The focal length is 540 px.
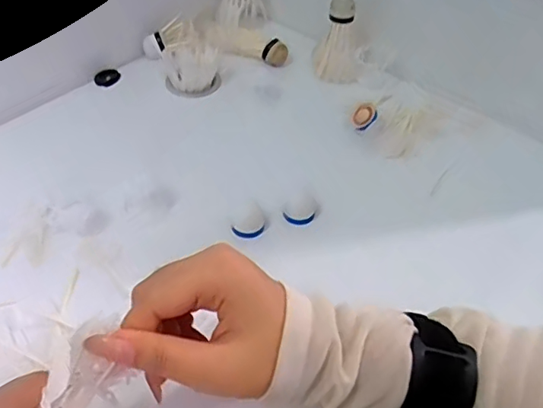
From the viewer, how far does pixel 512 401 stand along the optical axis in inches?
10.98

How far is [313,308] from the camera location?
289mm

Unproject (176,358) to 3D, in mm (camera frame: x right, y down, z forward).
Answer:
(-46, 74, 259)

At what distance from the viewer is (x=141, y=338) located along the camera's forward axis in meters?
0.26

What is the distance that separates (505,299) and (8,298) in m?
0.46

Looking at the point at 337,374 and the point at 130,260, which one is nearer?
the point at 337,374

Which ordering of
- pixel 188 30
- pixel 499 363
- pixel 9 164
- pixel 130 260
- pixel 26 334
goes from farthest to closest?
pixel 188 30, pixel 9 164, pixel 130 260, pixel 26 334, pixel 499 363

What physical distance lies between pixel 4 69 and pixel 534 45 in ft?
2.00

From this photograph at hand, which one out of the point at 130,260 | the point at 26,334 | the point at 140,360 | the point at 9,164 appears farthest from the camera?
the point at 9,164

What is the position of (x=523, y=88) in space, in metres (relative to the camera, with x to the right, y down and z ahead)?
(0.240, -0.110, 0.515)

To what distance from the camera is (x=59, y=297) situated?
15.00 inches

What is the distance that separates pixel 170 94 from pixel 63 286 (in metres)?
0.24

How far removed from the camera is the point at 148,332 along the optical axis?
262 mm

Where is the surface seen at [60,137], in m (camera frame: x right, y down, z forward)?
(-0.190, -0.060, 0.486)

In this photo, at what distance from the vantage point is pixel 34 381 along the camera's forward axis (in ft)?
0.81

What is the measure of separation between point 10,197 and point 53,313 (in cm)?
12.3

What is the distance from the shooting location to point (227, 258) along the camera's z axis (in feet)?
0.90

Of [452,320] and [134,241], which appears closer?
[452,320]

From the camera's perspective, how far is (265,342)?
266mm

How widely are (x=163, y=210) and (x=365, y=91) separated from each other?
274 millimetres

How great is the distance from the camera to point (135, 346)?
0.26 metres

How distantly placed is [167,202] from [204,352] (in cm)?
20.4

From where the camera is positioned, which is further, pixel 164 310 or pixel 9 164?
pixel 9 164
